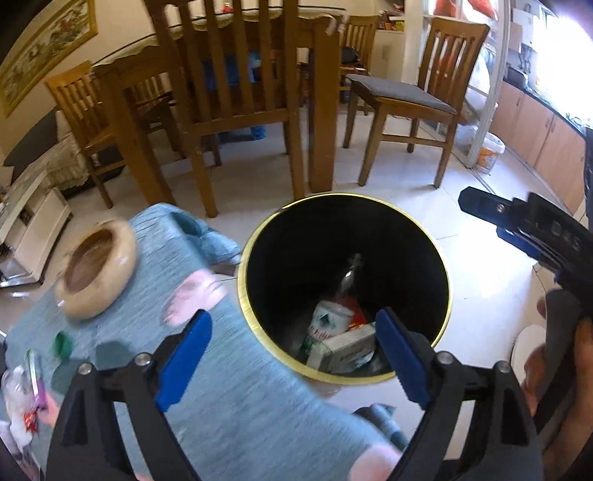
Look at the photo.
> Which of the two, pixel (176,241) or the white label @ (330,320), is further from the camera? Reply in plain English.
Of pixel (176,241) and the white label @ (330,320), the camera is farther from the white label @ (330,320).
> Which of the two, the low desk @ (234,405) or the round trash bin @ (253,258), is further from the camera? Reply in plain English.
Of the low desk @ (234,405) and the round trash bin @ (253,258), the camera is farther from the round trash bin.
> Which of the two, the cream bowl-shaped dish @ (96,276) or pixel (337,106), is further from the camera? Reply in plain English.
Of the cream bowl-shaped dish @ (96,276) and pixel (337,106), the camera is farther from pixel (337,106).
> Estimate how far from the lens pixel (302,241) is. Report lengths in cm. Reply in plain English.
Pixel (302,241) sits 34.1 centimeters from the camera.
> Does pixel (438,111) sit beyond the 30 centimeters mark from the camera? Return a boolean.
True
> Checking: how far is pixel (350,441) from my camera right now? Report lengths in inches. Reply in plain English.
Seen from the camera, pixel (350,441) lies at a depth of 4.4 inches.
